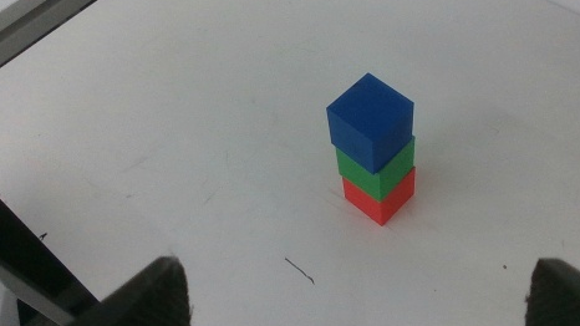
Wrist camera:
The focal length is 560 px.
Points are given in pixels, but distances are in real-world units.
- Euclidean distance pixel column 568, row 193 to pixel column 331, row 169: 23.1 cm
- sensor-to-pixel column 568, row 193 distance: 53.1 cm
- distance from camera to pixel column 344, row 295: 50.5 cm
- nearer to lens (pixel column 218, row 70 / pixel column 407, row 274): pixel column 407, row 274
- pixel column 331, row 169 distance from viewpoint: 58.3 cm
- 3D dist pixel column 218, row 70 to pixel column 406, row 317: 36.9 cm
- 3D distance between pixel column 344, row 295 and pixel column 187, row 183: 20.6 cm
